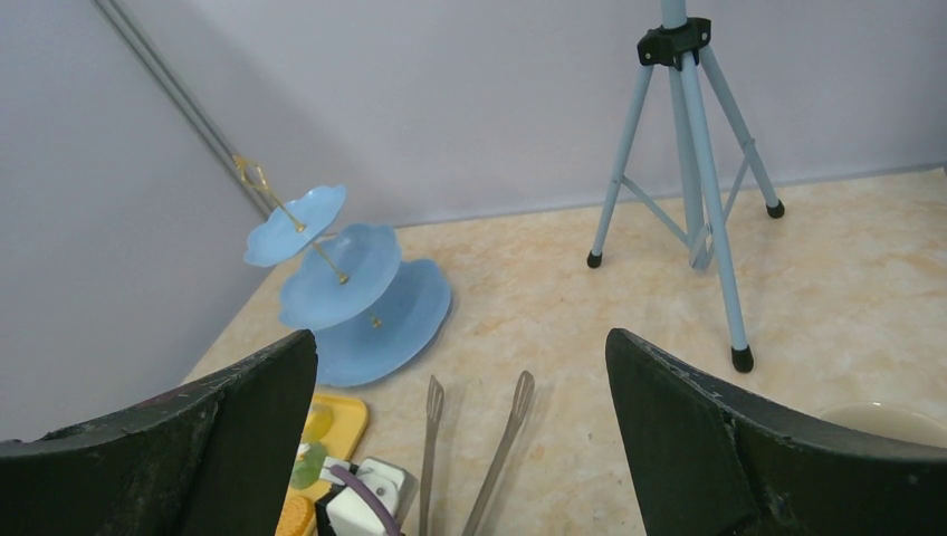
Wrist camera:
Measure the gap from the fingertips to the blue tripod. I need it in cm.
roughly 37.6cm
